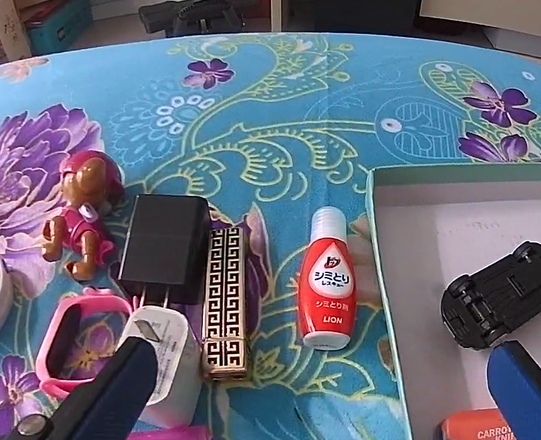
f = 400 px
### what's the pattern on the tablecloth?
It has purple flowers and yellow-green swirls on a blue background.

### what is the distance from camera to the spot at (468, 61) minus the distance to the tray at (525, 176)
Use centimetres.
Just about 11.1 centimetres.

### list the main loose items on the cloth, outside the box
Toy figure, black and white plug adapters, pink band, patterned gold-black case, small bottle

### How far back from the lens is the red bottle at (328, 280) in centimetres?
Looks like 18.2 centimetres.

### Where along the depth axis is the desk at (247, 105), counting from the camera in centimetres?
Approximately 29.0 centimetres.

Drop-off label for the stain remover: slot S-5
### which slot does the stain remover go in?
Slot S-5

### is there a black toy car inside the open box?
Yes, there is.

